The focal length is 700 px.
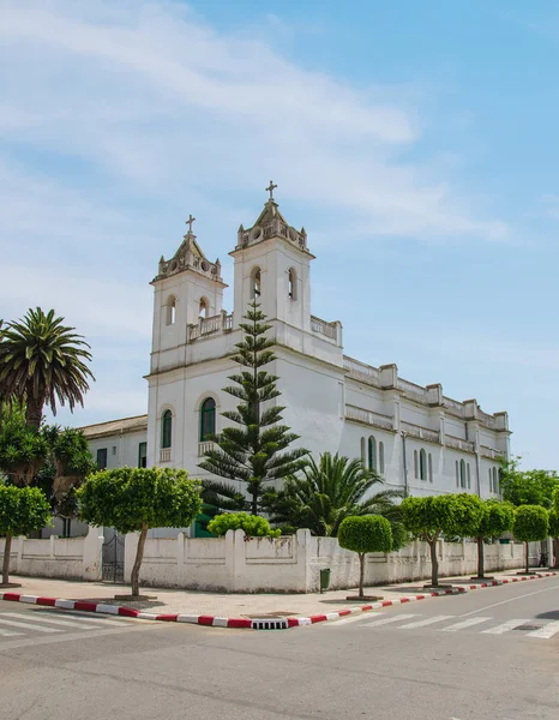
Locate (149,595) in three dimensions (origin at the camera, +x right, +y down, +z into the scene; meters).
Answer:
(-3.46, 6.26, 18.62)

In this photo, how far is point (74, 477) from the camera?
31.2 meters

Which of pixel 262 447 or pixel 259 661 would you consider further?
pixel 262 447

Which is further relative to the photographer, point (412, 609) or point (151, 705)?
point (412, 609)

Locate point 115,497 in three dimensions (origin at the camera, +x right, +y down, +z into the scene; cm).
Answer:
(-397, 333, 1700)

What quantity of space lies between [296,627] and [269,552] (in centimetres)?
677

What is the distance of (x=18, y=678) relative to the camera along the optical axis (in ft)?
25.9

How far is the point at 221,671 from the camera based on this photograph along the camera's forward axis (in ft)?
28.0

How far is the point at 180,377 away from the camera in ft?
98.9

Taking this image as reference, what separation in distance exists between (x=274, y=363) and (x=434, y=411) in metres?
17.1

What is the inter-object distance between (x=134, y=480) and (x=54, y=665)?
8.28 meters

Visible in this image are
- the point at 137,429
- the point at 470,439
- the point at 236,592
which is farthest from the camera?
the point at 470,439

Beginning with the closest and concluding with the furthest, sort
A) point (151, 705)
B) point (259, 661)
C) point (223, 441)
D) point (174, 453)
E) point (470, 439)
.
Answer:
point (151, 705) → point (259, 661) → point (223, 441) → point (174, 453) → point (470, 439)

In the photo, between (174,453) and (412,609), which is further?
(174,453)

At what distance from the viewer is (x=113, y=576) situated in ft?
82.0

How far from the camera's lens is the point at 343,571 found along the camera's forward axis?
2252 cm

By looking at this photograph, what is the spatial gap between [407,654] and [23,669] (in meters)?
5.16

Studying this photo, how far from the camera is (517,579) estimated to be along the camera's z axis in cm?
3078

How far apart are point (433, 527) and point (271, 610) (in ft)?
29.8

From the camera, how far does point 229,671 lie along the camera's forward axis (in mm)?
8539

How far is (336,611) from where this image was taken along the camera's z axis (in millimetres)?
16188

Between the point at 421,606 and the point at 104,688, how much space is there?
12365 mm

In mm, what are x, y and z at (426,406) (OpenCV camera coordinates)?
(8588, 2699, 40969)
